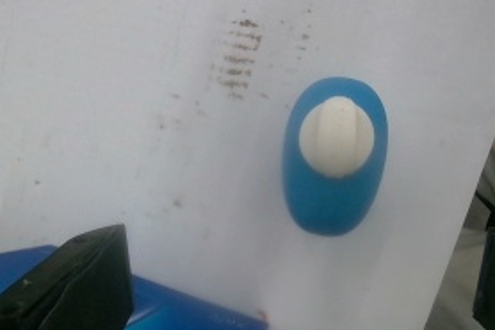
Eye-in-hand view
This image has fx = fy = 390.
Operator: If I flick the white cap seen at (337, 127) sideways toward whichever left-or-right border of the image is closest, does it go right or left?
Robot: right
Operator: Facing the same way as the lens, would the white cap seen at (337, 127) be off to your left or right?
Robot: right
